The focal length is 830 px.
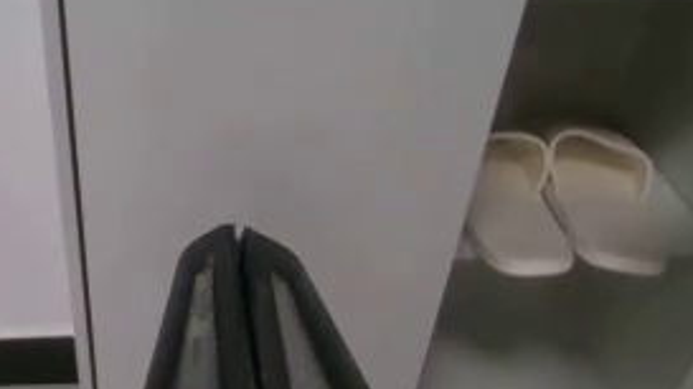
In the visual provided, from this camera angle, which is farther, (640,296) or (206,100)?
(640,296)

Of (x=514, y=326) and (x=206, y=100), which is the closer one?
(x=206, y=100)

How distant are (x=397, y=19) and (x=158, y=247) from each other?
19.9 cm

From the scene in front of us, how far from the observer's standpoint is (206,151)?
49.9 centimetres

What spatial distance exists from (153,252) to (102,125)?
0.329ft

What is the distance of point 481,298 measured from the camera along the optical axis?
98.1 centimetres

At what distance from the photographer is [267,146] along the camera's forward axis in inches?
19.99

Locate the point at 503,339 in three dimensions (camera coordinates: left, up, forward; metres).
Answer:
(-0.164, -0.158, 0.939)

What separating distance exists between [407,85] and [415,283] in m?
0.157

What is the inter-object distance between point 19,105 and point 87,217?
0.315 metres

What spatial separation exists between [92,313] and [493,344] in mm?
511

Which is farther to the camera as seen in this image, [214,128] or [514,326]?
[514,326]

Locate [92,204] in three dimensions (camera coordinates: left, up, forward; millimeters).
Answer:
(155, -5, 496)

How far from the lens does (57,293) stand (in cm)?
89.3

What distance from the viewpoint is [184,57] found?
1.510 feet

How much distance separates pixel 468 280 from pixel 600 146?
0.840ft

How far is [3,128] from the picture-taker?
2.524 ft

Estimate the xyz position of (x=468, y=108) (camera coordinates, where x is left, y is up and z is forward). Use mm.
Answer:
(-68, 49, 529)

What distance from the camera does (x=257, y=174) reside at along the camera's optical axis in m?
0.517

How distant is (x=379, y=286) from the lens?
59.7cm

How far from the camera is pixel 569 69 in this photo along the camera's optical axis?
87.8 centimetres
